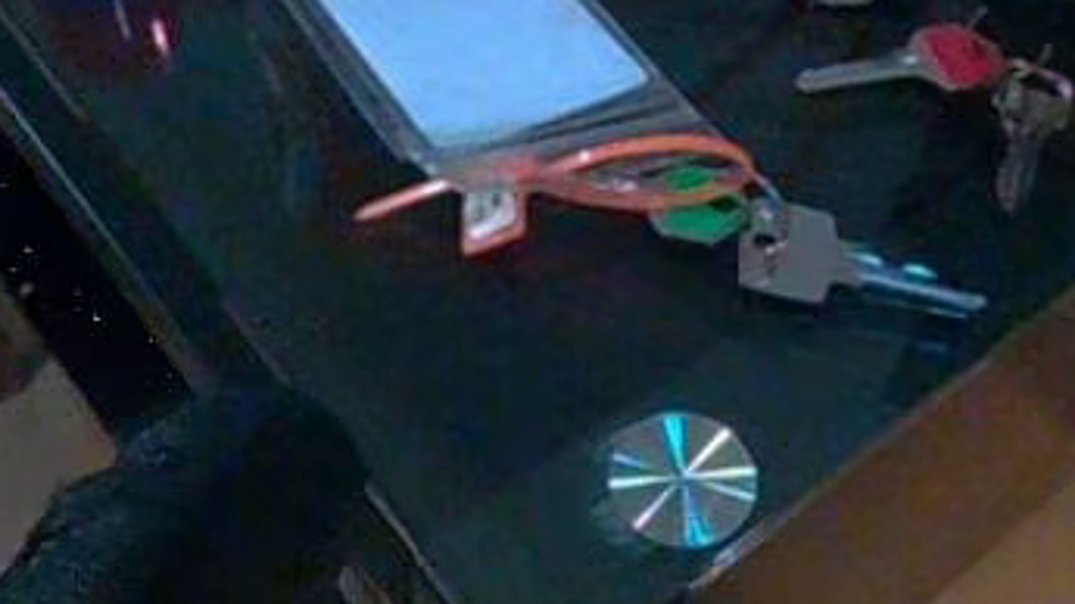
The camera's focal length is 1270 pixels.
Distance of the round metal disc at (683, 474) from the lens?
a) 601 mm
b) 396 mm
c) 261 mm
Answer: c
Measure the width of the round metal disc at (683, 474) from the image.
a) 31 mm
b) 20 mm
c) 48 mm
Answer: a
